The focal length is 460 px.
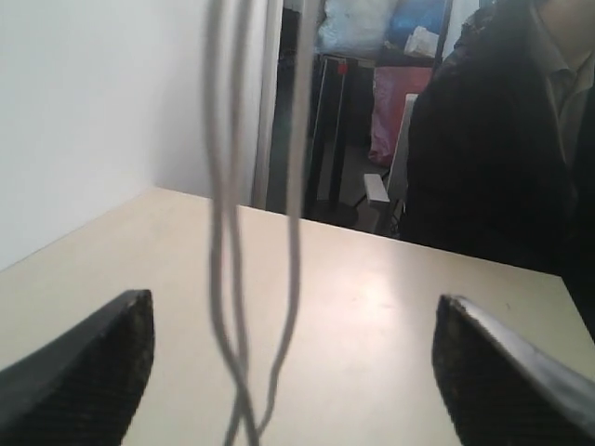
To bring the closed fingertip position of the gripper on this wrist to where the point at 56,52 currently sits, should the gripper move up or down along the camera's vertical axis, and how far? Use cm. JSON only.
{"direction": "up", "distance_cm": 21.5}

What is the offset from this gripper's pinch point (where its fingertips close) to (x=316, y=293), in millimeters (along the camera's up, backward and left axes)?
(-85, -467, -25)

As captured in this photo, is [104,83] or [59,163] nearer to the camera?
[59,163]

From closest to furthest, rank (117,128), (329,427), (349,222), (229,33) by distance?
1. (329,427)
2. (117,128)
3. (229,33)
4. (349,222)

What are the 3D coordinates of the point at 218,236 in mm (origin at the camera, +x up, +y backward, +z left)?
(-52, -698, 117)

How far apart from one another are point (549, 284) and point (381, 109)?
9.106 ft

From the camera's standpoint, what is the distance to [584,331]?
0.578 meters

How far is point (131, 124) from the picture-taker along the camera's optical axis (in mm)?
745

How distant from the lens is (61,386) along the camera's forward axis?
7.5cm

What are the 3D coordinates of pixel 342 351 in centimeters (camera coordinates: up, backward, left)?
(-16.0, -49.0, -5.0)

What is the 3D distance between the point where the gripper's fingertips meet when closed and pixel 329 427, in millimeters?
324

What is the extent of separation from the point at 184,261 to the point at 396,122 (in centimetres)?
284.4

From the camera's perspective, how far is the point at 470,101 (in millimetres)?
817

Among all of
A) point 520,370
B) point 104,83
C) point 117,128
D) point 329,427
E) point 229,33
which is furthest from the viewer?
point 229,33

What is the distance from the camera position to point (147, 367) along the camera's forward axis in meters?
0.115

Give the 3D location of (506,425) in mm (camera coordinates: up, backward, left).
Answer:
(-41, -86, -39)

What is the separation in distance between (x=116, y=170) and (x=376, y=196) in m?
0.617

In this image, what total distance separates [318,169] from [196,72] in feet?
5.354

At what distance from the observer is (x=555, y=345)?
1.787 ft

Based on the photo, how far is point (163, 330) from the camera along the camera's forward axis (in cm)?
48.9

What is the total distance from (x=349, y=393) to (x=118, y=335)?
0.383 meters

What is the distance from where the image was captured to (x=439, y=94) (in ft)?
2.877

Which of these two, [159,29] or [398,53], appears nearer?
[159,29]

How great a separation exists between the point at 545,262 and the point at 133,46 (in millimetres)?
773

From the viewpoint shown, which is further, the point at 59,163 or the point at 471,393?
the point at 59,163

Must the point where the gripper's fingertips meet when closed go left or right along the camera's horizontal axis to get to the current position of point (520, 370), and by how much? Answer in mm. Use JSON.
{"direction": "right", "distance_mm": 38}

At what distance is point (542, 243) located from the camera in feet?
2.643
